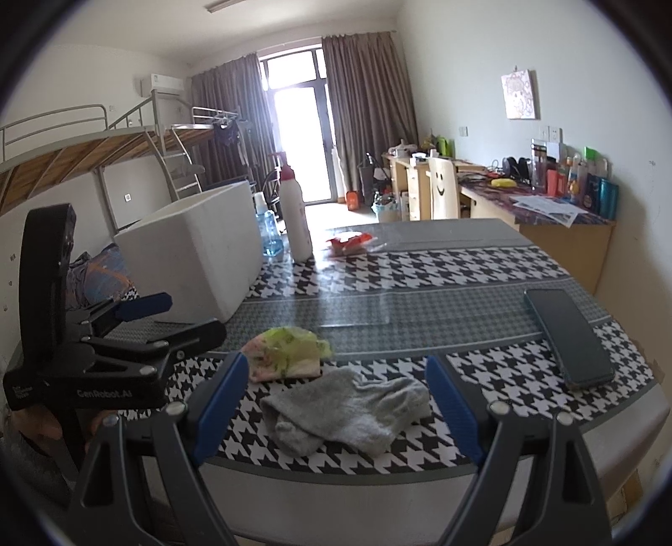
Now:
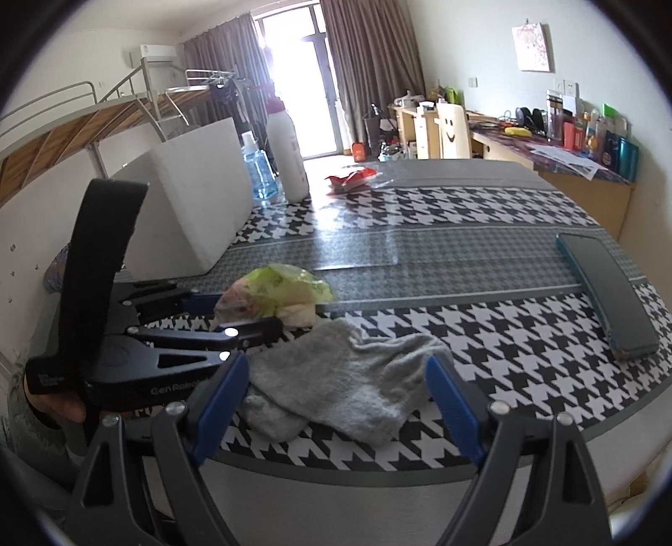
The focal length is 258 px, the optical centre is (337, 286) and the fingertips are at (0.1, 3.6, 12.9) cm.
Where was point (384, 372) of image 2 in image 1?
[379, 404]
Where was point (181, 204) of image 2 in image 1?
[209, 263]
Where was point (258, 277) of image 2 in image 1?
[273, 335]
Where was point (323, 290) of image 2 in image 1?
[324, 348]
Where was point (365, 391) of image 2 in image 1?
[366, 418]
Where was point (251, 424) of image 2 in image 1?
[281, 443]
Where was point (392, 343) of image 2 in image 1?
[385, 384]
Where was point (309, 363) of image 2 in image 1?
[323, 399]
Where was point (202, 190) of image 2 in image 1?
[225, 251]
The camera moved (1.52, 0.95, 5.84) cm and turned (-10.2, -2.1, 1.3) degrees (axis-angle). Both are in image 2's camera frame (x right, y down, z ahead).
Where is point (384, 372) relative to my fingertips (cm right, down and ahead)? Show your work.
Same point in image 1: (379, 404)
Lens distortion: too large to triangulate
Estimated depth ≈ 14.0 cm
Right of the camera ≈ 2.7 cm
Down from the camera ≈ 4.9 cm
From the fingertips = (right, down, depth) - fingertips = (2.7, 4.9, 14.0) - (0.1, 3.6, 12.9) = (2.6, 1.3, 1.1) cm
If I closed now, would that point be between the fingertips? maybe
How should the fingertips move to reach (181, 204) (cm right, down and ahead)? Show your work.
Same point in image 1: (209, 263)
Lens distortion: too large to triangulate
Estimated depth ≈ 22.0 cm
Right of the camera ≈ -15.9 cm
Down from the camera ≈ -8.3 cm
From the fingertips = (right, down, depth) - fingertips = (-15.9, -8.3, 22.0) - (0.1, 3.6, 12.9) = (-16.0, -11.9, 9.1) cm
If I closed now, would that point be between the fingertips? no
